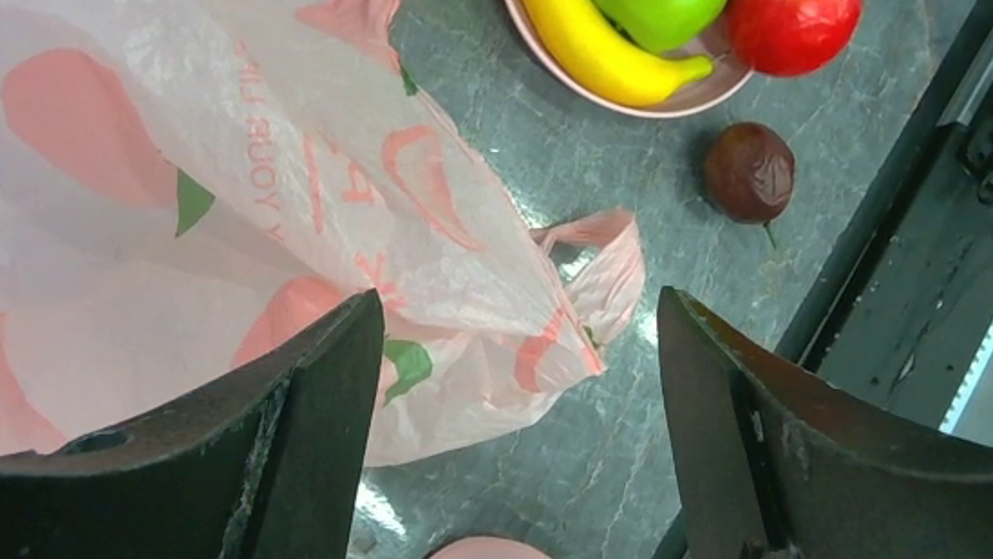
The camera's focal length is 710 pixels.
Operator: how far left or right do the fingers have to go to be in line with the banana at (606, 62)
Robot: From here, 4.9 cm right.
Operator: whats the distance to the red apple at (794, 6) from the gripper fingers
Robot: 31.7 cm, roughly.
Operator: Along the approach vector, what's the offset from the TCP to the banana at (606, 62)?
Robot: I'd say 24.8 cm.
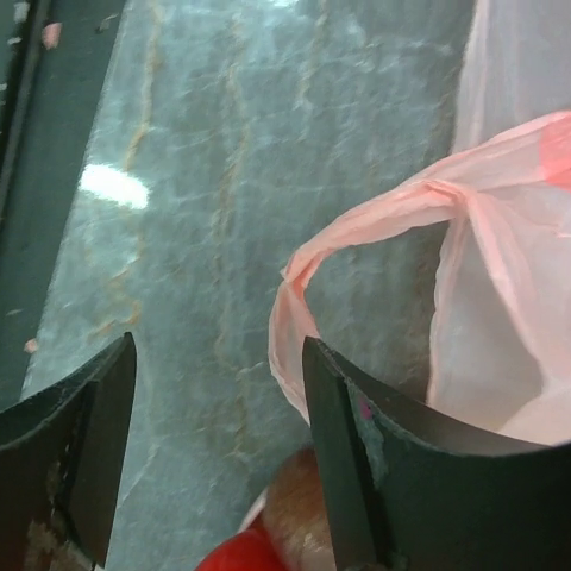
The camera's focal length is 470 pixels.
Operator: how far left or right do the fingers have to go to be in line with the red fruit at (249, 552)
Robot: From here, 1.2 cm right.
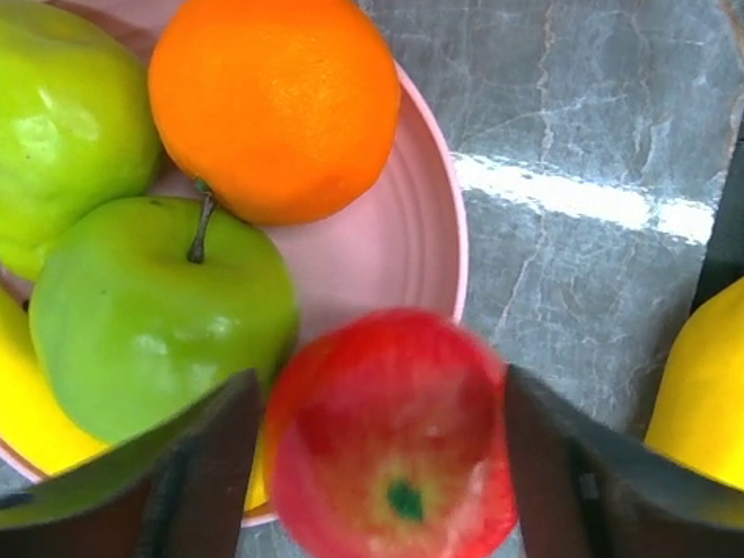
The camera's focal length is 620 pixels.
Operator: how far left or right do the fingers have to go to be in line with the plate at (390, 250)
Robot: From here, 0.3 cm right.
